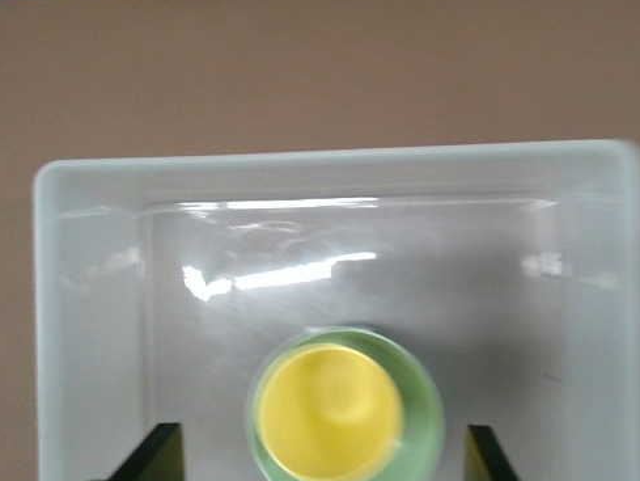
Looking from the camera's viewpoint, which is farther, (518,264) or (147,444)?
(518,264)

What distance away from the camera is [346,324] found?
0.361m

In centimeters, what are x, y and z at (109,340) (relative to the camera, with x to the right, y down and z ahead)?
(-14.1, 6.7, 34.8)

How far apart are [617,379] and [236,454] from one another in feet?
0.849

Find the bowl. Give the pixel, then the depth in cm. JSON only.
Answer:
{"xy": [419, 450], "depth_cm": 29.2}

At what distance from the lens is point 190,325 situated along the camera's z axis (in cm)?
37.6

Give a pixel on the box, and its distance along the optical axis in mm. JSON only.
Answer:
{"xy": [90, 341], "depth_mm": 328}

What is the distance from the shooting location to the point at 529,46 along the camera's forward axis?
0.356 meters

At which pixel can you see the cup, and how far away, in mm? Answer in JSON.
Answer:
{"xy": [329, 413], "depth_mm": 292}

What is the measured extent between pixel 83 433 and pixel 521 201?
32.4 cm

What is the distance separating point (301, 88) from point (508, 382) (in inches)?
10.10

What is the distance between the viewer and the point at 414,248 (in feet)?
1.171

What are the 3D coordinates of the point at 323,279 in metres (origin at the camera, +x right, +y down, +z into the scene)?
(0.003, 0.028, 0.365)

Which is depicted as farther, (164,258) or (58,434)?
(164,258)

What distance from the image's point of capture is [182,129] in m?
0.387

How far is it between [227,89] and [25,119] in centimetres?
15.8

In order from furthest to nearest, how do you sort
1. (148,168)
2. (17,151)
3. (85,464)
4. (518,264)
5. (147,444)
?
(17,151) > (518,264) > (85,464) > (148,168) > (147,444)

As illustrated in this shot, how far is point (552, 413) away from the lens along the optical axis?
0.335m

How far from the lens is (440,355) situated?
350 millimetres

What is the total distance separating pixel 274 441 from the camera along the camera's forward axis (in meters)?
0.271
